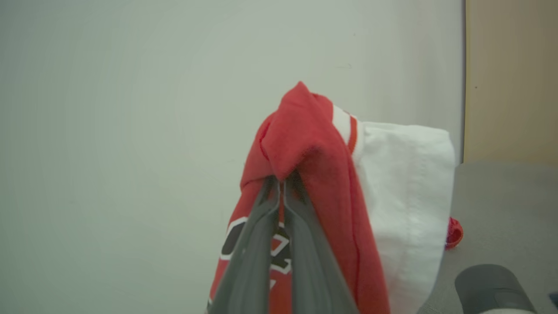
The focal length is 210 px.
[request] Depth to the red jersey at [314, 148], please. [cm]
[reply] 9.3 cm.
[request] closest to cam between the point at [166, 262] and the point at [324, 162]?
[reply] The point at [324, 162].
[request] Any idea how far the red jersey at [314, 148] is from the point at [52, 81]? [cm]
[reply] 52.2 cm.
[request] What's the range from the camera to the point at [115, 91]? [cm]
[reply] 40.7 cm.
